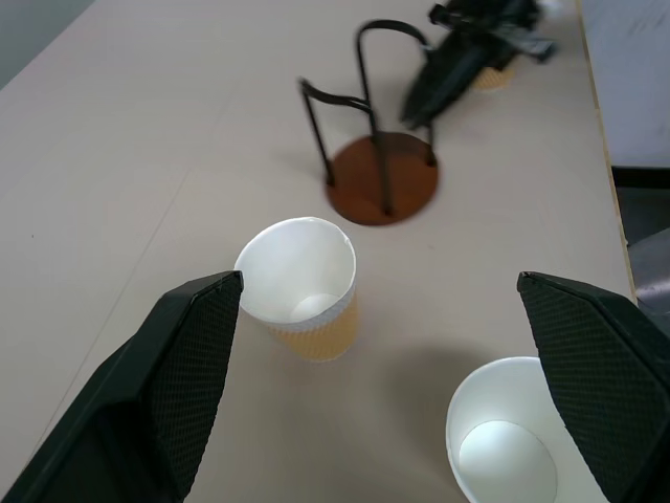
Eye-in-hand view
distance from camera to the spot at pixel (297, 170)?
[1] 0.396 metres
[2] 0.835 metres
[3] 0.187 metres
1
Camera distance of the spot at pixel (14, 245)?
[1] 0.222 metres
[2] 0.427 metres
2
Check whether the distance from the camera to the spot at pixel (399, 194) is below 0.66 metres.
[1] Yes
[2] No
1
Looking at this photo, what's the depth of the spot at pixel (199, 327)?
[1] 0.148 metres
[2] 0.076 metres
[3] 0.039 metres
2
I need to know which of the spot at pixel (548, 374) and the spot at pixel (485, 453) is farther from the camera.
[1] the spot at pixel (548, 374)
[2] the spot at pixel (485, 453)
2
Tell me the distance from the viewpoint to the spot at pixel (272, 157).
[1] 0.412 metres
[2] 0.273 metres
1
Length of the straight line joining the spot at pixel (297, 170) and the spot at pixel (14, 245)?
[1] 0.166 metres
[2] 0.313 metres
2
